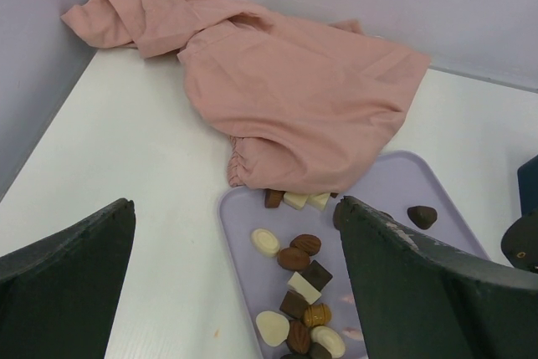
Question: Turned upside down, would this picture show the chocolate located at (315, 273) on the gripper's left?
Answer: yes

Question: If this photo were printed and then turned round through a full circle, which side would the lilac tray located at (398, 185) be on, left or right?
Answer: right

